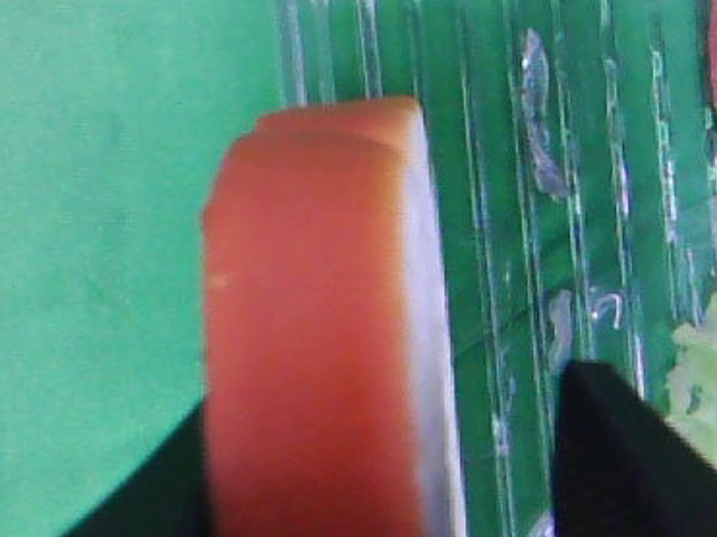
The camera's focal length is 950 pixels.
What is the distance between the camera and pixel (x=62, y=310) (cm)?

Pixel (x=62, y=310) sits about 22 centimeters away.

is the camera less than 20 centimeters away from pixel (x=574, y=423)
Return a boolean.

True

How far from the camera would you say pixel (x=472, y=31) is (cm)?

21 centimeters.

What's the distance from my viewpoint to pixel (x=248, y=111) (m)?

Estimated at 0.21 meters.

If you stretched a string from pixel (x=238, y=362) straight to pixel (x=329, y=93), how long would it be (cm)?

It's about 13 centimeters.

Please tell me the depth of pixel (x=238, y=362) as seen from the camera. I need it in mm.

Estimated at 90 millimeters.

